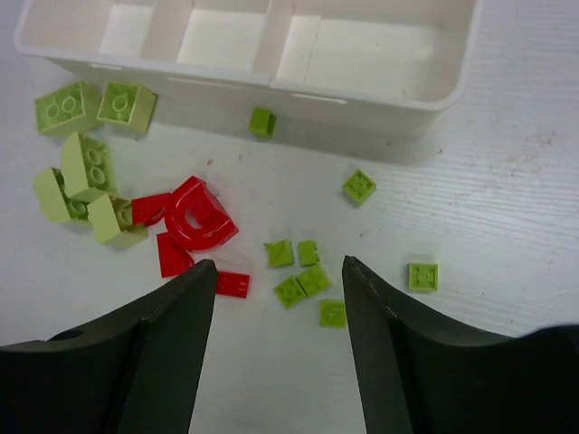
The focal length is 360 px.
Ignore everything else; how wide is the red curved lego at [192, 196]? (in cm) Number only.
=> 4.1
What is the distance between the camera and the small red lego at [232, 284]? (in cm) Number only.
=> 23.9
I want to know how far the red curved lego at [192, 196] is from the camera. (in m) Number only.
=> 0.248
